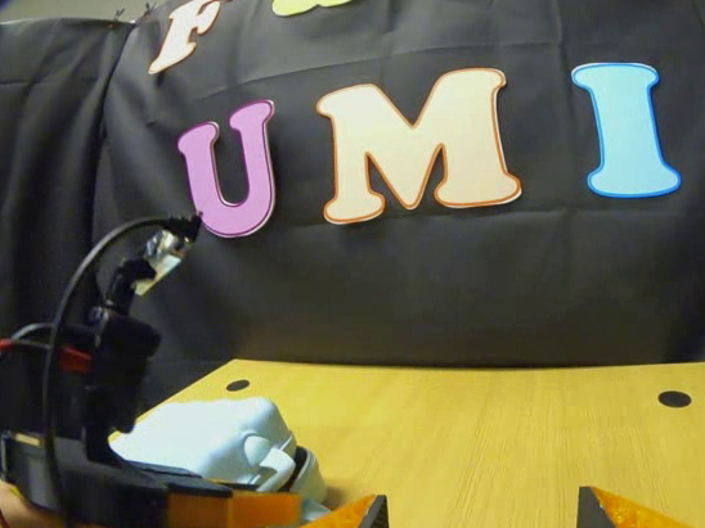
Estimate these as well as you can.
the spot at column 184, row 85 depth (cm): 92.9
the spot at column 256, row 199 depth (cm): 86.5
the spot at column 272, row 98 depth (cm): 83.9
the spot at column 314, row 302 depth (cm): 87.0
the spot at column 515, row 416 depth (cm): 55.5
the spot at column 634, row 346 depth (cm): 63.2
